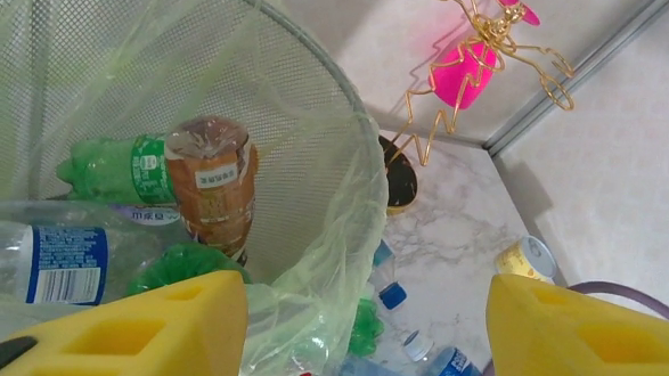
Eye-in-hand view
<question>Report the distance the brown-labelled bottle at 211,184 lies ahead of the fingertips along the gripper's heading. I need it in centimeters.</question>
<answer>The brown-labelled bottle at 211,184: 18.5 cm.</answer>
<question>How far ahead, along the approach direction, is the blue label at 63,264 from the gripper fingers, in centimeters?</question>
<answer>About 13.6 cm along the axis.</answer>
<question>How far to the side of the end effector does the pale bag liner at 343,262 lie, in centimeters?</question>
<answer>Looks like 1.2 cm left.</answer>
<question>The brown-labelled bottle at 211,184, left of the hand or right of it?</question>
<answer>Left, judging by the image.</answer>
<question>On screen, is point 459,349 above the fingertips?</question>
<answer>No.</answer>
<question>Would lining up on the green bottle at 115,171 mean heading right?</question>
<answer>no</answer>
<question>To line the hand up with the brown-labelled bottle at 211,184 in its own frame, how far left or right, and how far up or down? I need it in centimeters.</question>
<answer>The gripper should go 10.8 cm left and 9.3 cm down.</answer>
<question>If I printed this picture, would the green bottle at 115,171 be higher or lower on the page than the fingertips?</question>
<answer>In the picture, the green bottle at 115,171 appears higher than the fingertips.</answer>
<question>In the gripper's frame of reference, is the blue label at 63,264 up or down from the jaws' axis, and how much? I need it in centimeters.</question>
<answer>The TCP, moving up or down in the end effector's frame to center on the blue label at 63,264, needs to go 12.3 cm down.</answer>
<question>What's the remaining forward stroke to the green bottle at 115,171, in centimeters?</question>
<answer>Roughly 23.5 cm ahead of the tips.</answer>
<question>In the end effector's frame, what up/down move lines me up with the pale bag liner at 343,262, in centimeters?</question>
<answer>The up/down offset of the pale bag liner at 343,262 from the tool axis, in the gripper's own frame, is 8.3 cm down.</answer>
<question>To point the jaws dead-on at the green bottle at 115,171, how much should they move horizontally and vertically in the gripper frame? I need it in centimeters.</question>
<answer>The alignment correction needed for the green bottle at 115,171 in the tool frame is 20.6 cm left and 11.5 cm down.</answer>
